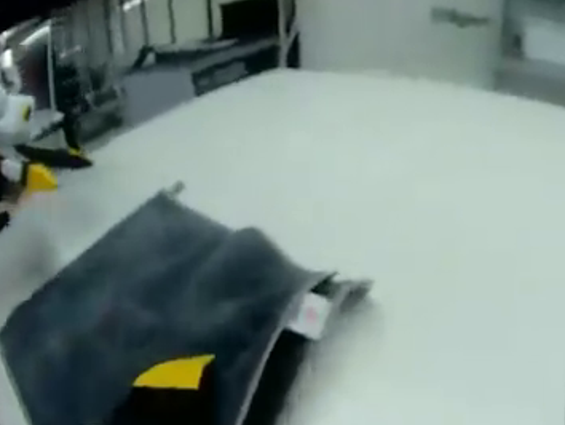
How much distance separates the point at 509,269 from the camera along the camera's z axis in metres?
0.272

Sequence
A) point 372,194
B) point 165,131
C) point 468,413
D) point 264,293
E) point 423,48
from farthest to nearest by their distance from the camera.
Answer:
1. point 423,48
2. point 165,131
3. point 372,194
4. point 264,293
5. point 468,413

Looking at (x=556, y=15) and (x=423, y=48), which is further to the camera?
(x=423, y=48)

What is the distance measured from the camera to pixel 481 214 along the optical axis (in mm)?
347

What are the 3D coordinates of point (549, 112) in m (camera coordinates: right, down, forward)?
(0.643, -0.261, 0.618)

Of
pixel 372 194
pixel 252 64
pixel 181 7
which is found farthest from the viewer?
pixel 181 7

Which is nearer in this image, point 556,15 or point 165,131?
point 165,131

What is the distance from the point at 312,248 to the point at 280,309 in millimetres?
122

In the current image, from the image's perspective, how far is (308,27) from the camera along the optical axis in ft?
8.569

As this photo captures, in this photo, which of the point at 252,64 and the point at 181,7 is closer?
the point at 252,64

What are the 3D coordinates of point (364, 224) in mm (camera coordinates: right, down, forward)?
(93, 14, 373)

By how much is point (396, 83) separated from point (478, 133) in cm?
40.8

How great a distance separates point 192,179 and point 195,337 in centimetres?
33.6

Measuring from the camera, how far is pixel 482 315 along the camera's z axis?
0.239 metres

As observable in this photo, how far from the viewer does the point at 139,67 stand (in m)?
2.537

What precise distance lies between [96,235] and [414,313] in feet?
1.456

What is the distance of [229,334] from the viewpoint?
245 mm

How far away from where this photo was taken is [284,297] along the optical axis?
0.258 metres

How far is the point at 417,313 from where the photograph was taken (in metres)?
0.259

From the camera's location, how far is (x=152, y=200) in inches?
17.42

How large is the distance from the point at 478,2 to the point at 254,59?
181.2 centimetres

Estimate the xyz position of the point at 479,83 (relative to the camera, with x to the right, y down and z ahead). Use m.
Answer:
(1.433, -1.007, 2.111)

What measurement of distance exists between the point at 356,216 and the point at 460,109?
0.472 metres
